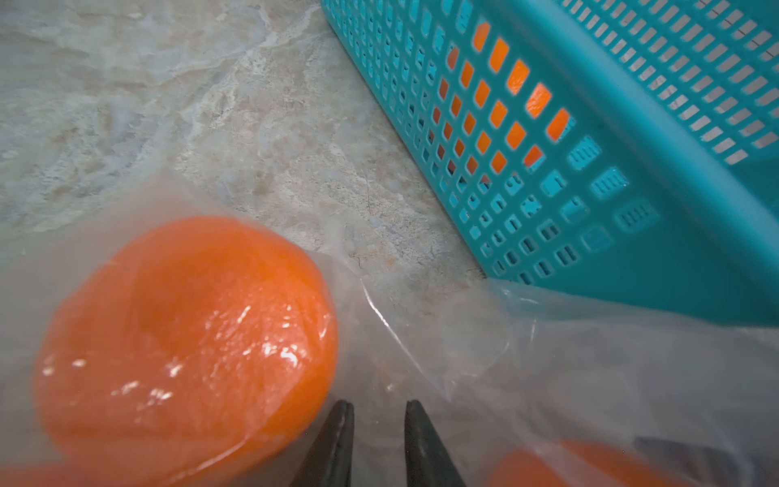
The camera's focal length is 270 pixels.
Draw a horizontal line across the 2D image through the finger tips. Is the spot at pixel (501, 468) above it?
no

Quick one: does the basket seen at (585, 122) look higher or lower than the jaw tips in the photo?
higher

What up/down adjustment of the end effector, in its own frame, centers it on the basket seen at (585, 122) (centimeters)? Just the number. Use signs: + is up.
8

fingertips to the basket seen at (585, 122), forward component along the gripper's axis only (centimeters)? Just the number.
2

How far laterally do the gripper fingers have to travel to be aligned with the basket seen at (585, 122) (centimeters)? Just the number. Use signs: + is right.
6

